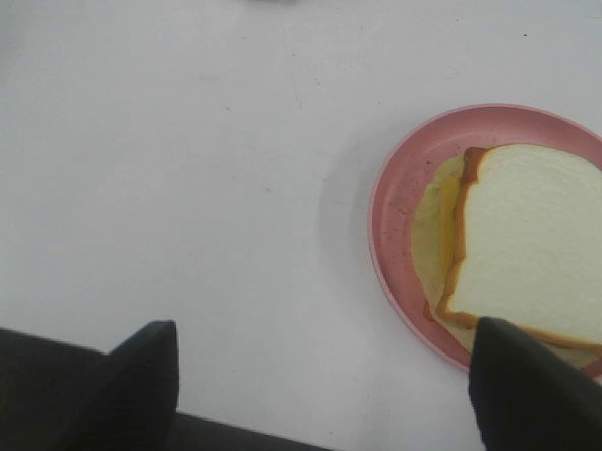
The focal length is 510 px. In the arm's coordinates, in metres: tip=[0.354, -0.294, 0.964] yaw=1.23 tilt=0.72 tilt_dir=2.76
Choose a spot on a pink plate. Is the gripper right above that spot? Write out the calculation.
Pink plate: at (484, 126)
Where the gripper would land: (302, 393)
Gap right in the picture ≈ 0.139 m
Gap up in the picture ≈ 0.199 m
Picture right, in the arm's axes = (cos(yaw), sin(yaw)) = (cos(1.23), sin(1.23)) = (0.334, 0.942)
Picture up, in the arm's axes = (-sin(yaw), cos(yaw)) = (-0.942, 0.334)
Move = gap right * picture right + gap up * picture up = 0.139 * (0.334, 0.942) + 0.199 * (-0.942, 0.334) = (-0.141, 0.197) m
New position = tip + move = (0.354, -0.294) + (-0.141, 0.197) = (0.213, -0.097) m
Length of the move = sqrt((-0.141)^2 + 0.197^2) = 0.242 m
Lined up (within 0.02 m)? 0.242 >= 0.02, so no
